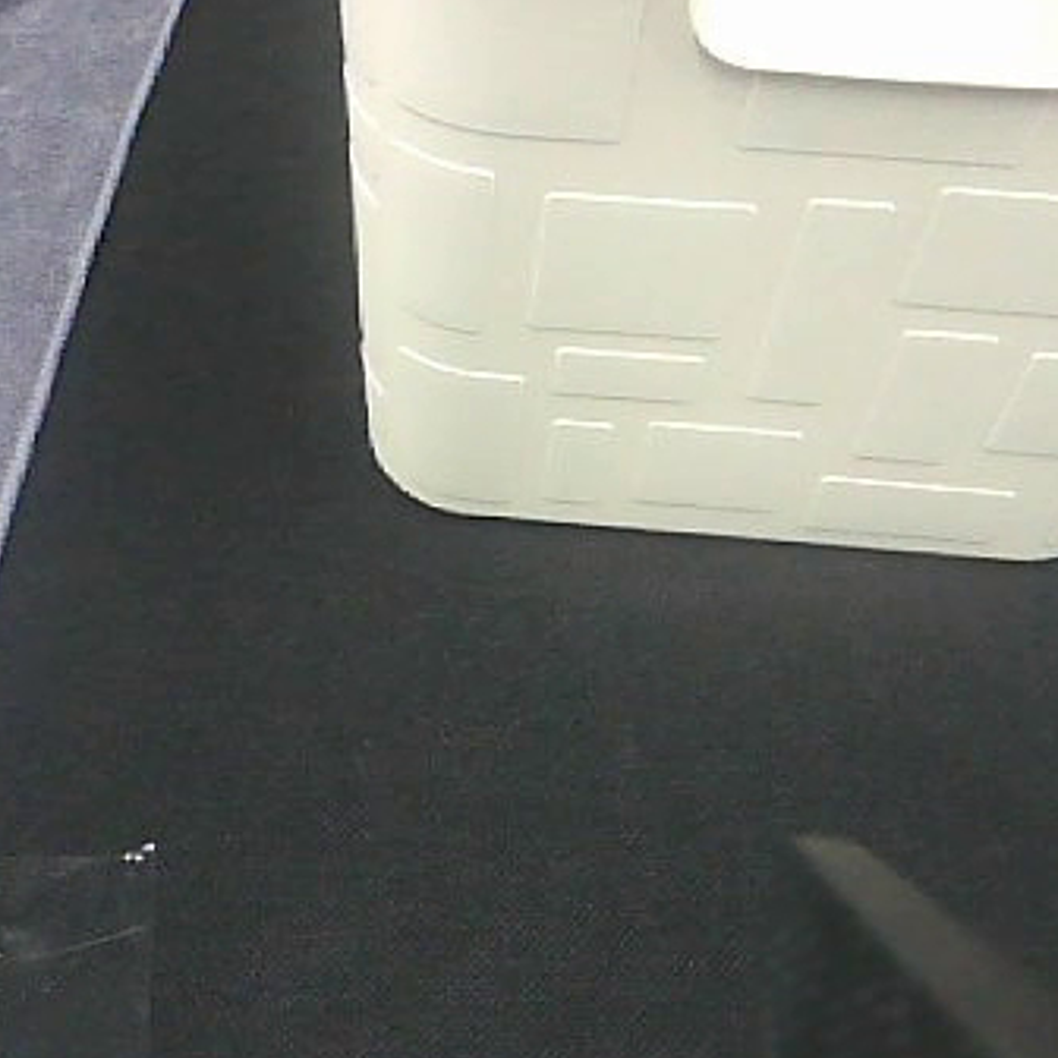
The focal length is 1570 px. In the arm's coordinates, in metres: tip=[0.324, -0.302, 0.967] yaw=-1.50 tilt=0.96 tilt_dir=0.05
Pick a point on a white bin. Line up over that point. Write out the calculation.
White bin: at (779, 221)
Where the gripper would land: below the image
Offset right in the image ≈ 0.094 m
Offset up in the image ≈ 0.200 m
Image right, in the arm's axes = (cos(yaw), sin(yaw)) = (cos(-1.50), sin(-1.50)) = (0.071, -0.997)
Image up, in the arm's axes = (-sin(yaw), cos(yaw)) = (0.997, 0.071)
Move = offset right · image right + offset up · image up = 0.094 · (0.071, -0.997) + 0.200 · (0.997, 0.071) = (0.206, -0.080) m
Target = tip + move = (0.324, -0.302) + (0.206, -0.080) = (0.530, -0.382) m
Length of the move = √(0.206² + (-0.080)²) = 0.221 m
Already lined up (within 0.02 m)? 0.221 ≥ 0.02, so no
